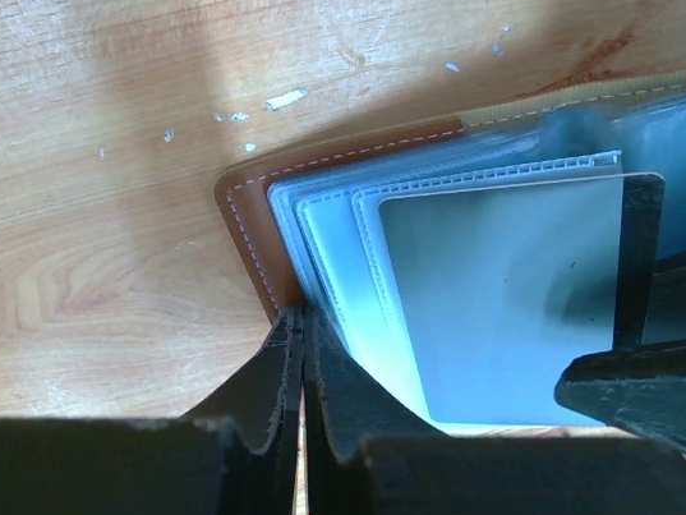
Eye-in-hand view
Operator: Estimate how far from the lens point (371, 431) is. (in inches) Roughly is fine. Digits only.
Robot: 3
Operator: 8 inches — is point (641, 193) closer than that to the camera? Write 1 for yes and 0 for no.
Robot: 1
Operator: how far is point (641, 193) from point (438, 40) in real life
(in inches) Roughly is fine. Digits only.
Robot: 2
Operator: Estimate depth: point (37, 371). (in inches) Roughly is fine. Digits only.
Robot: 6
Operator: What depth would a depth sensor at the camera report for point (438, 40)? (in inches) Roughly is fine. Digits only.
Robot: 5
Operator: Depth of point (460, 106) from the viewer? (in inches) Roughly is fine. Digits only.
Robot: 5
Operator: Can you tell how far point (270, 91) is from the camera? (in inches) Roughly is fine. Digits only.
Robot: 5
Operator: Please report the distance between the lens and point (397, 269). (in inches) Roughly is fine. Digits only.
Robot: 5
